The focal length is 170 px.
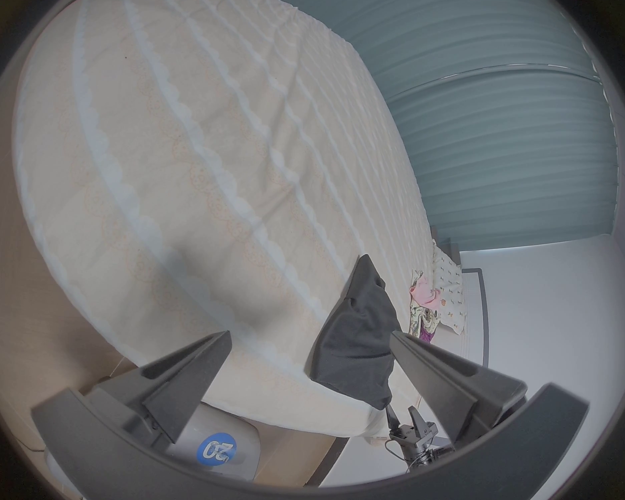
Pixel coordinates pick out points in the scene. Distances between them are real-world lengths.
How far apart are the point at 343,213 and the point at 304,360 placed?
21.2cm

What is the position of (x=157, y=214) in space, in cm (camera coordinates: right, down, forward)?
(-10.7, -2.5, 9.3)

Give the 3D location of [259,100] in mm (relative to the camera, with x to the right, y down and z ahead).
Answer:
(-61, -176, 160)

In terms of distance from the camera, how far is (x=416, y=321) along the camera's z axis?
0.557 m

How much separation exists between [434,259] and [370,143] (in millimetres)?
1238

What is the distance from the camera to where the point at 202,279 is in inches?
4.51

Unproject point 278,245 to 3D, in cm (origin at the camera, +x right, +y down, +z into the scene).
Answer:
(-3.4, -0.4, 16.9)

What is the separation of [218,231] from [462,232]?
83.76 inches

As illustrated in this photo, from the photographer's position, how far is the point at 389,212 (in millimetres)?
456

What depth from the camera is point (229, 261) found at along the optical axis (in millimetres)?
131

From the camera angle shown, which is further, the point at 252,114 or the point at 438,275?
the point at 438,275

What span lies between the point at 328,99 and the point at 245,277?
369 millimetres

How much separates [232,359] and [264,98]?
281mm

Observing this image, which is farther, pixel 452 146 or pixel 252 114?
pixel 452 146

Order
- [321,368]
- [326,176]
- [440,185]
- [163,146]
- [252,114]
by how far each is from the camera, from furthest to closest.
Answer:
1. [440,185]
2. [326,176]
3. [321,368]
4. [252,114]
5. [163,146]

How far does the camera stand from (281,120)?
18.4 centimetres

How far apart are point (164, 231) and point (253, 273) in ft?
0.259

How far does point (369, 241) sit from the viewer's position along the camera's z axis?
13.04 inches

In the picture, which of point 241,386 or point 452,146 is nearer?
point 241,386

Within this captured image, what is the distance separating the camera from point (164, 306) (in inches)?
3.66

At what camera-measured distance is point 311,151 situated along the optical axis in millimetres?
223

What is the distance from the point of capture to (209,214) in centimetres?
12.2

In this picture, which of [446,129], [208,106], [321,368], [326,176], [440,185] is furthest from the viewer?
[440,185]
